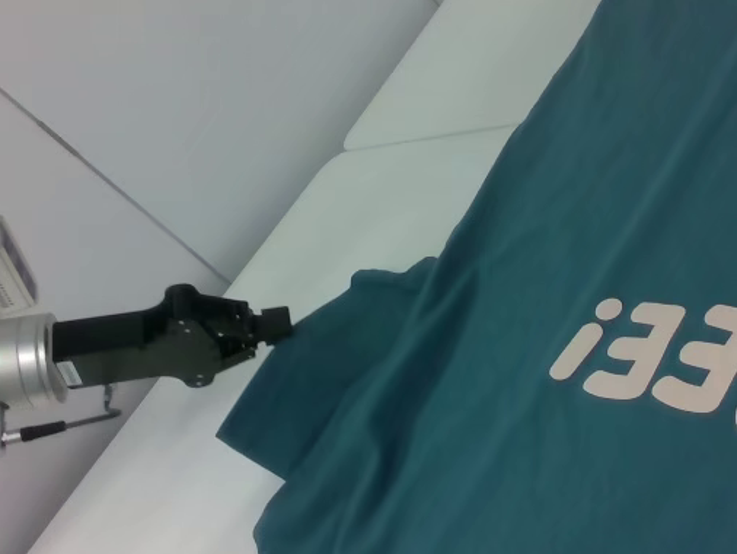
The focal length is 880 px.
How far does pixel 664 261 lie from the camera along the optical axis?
437 millimetres

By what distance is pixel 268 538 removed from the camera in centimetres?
51.0

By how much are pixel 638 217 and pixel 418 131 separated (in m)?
0.331

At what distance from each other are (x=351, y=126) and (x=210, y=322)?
0.444m

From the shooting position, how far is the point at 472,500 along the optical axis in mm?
422

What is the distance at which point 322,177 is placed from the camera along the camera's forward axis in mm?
874

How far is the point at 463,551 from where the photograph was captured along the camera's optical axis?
1.327ft

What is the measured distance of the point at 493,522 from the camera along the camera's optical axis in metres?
0.404

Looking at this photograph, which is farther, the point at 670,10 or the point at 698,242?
the point at 670,10

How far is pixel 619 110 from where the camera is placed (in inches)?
21.84

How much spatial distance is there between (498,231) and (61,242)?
18.03 inches

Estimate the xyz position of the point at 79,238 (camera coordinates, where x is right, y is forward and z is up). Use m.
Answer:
(-0.273, 0.837, 0.037)

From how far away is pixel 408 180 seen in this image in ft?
2.371

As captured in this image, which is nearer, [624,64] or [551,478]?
[551,478]

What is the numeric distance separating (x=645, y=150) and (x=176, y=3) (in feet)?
1.696

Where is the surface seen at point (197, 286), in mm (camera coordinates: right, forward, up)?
(-174, 897, -10)

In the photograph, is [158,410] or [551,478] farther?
[158,410]

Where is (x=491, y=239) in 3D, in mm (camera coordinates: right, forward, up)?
(78, 559, 24)

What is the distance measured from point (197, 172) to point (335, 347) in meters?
0.363

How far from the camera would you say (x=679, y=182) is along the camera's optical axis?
46.7 centimetres

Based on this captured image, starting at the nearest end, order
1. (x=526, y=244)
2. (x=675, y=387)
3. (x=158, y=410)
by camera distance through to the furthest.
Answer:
(x=675, y=387) < (x=526, y=244) < (x=158, y=410)

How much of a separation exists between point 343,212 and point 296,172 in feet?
0.557

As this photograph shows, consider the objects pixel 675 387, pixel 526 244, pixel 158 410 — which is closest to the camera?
pixel 675 387
